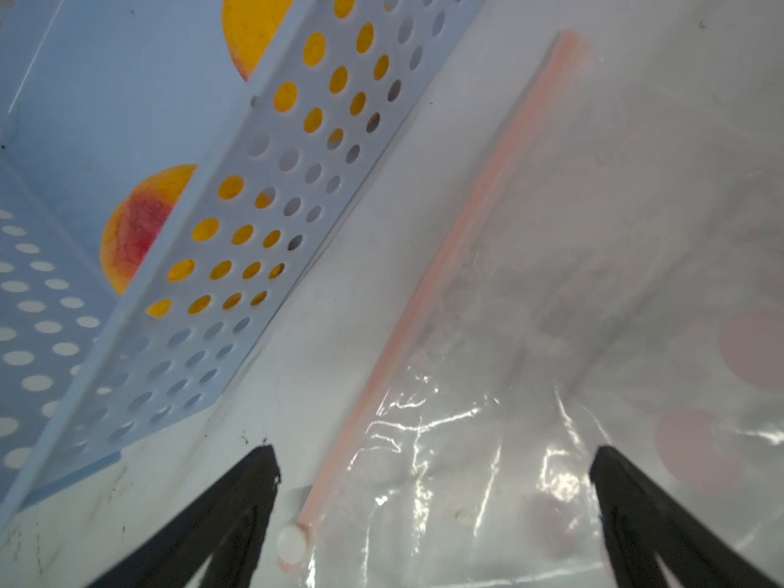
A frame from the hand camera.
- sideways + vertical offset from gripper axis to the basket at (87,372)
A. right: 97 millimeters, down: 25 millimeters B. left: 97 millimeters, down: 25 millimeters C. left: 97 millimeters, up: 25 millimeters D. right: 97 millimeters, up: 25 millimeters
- C
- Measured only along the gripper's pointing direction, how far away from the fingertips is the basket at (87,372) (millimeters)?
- 8 millimeters
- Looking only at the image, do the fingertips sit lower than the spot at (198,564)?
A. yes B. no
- B
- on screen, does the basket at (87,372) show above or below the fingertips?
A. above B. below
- A
